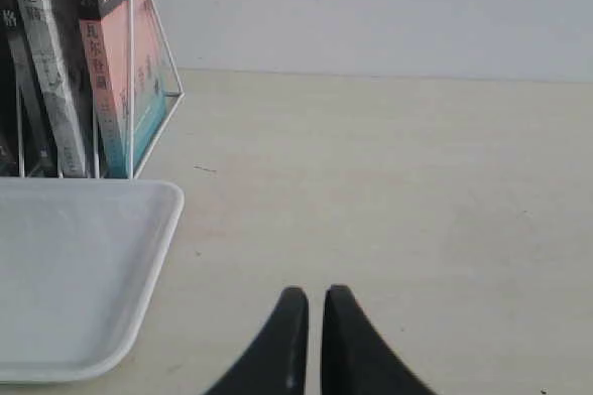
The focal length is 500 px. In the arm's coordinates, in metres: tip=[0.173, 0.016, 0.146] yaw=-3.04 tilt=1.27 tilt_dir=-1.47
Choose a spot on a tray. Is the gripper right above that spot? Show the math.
Tray: pixel (71, 272)
Where the gripper would land: below the picture
Offset right in the picture ≈ -0.175 m
Offset up in the picture ≈ 0.174 m
Picture right, in the arm's axes = (cos(yaw), sin(yaw)) = (cos(-3.04), sin(-3.04)) = (-0.995, -0.101)
Picture up, in the arm's axes = (-sin(yaw), cos(yaw)) = (0.101, -0.995)
Move = offset right × picture right + offset up × picture up = -0.175 × (-0.995, -0.101) + 0.174 × (0.101, -0.995) = (0.192, -0.155) m
New position = tip + move = (0.173, 0.016) + (0.192, -0.155) = (0.365, -0.139) m
Distance to move = √(0.192² + (-0.155)²) = 0.247 m
Lined up (within 0.02 m)? 0.247 ≥ 0.02, so no
